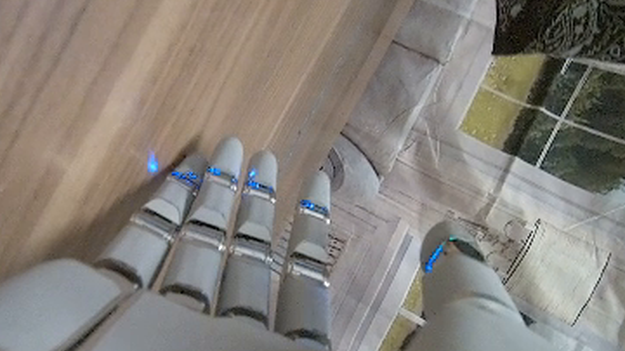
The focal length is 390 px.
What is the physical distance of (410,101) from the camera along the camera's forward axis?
67.4cm

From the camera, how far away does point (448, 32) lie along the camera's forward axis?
690mm

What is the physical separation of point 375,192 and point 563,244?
27.9 centimetres

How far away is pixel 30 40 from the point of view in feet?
0.264

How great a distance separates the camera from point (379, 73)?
0.687m

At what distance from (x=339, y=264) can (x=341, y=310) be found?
69 millimetres

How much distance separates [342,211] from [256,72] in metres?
0.462

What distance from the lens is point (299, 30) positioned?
24.3 centimetres

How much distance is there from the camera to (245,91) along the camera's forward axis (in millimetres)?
209

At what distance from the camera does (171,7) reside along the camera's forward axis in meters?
0.121

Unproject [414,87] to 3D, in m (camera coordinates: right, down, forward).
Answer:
(0.159, -0.126, 0.678)

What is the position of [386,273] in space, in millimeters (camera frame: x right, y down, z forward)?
(117, 150, 636)

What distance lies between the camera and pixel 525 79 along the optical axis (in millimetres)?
668

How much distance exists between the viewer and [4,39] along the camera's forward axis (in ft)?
0.245

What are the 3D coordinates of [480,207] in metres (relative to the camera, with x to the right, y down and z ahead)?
(0.256, 0.051, 0.640)

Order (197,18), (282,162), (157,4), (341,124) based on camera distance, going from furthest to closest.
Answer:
(341,124) > (282,162) > (197,18) > (157,4)

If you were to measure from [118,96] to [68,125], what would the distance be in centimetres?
1.9

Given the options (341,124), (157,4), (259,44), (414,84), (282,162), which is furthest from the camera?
(414,84)

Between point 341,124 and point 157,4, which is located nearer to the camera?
point 157,4

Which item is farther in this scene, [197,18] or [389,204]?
[389,204]

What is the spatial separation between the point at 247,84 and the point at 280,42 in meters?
0.033

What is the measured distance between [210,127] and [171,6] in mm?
73

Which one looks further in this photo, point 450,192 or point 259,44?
point 450,192
